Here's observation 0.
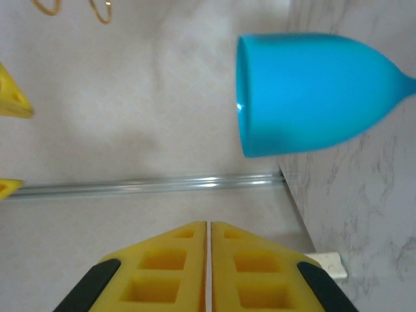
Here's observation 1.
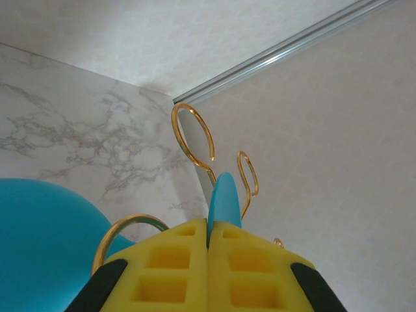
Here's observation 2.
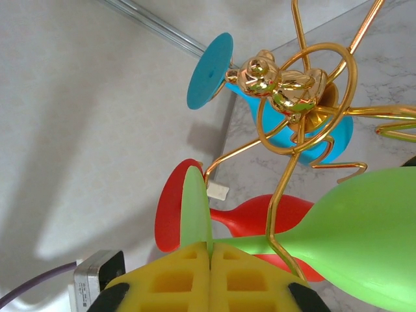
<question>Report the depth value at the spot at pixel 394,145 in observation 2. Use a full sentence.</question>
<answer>The distance between the lens and the spot at pixel 394,145 in observation 2 is 14.6 in.</answer>
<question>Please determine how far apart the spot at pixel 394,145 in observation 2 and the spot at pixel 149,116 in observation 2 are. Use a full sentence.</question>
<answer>Between the spot at pixel 394,145 in observation 2 and the spot at pixel 149,116 in observation 2, the distance is 23.1 in.</answer>
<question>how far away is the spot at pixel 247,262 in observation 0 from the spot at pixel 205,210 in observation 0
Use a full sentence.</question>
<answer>In the real scene, the spot at pixel 205,210 in observation 0 and the spot at pixel 247,262 in observation 0 are separated by 26.8 in, point to point.</answer>
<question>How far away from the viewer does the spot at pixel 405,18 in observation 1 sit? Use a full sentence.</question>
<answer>Measured from the camera, the spot at pixel 405,18 in observation 1 is 24.8 in away.</answer>
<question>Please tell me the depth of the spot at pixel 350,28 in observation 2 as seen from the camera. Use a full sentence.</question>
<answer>From the look of it, the spot at pixel 350,28 in observation 2 is 20.1 in from the camera.</answer>
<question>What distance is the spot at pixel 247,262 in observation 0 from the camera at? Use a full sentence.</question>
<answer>Along the camera's viewing axis, the spot at pixel 247,262 in observation 0 is 2.8 in out.</answer>
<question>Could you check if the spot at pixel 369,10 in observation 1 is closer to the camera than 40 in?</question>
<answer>yes</answer>
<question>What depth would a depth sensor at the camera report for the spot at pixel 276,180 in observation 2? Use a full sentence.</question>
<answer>The camera is separated from the spot at pixel 276,180 in observation 2 by 21.7 in.</answer>
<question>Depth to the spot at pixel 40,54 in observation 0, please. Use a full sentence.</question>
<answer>The photo places the spot at pixel 40,54 in observation 0 at a depth of 24.3 in.</answer>
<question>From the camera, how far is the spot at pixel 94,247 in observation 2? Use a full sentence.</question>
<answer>The spot at pixel 94,247 in observation 2 lies at roughly 26.0 in from the camera.</answer>
